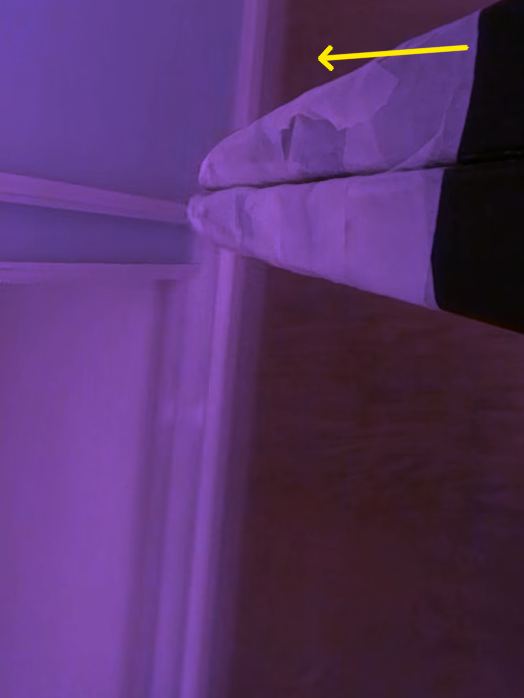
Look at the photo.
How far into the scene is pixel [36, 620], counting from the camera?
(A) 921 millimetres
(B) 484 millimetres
A

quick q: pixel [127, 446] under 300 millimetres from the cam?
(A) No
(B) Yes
A

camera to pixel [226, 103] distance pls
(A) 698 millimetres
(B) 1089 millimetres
A

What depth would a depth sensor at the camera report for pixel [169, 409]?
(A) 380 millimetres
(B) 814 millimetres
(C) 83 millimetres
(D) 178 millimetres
B

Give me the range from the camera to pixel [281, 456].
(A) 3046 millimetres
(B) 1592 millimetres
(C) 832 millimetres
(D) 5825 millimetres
C

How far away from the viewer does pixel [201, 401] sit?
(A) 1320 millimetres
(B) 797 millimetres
B

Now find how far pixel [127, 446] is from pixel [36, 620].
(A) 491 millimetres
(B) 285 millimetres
B

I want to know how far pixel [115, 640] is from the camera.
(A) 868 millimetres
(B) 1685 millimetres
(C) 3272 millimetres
A

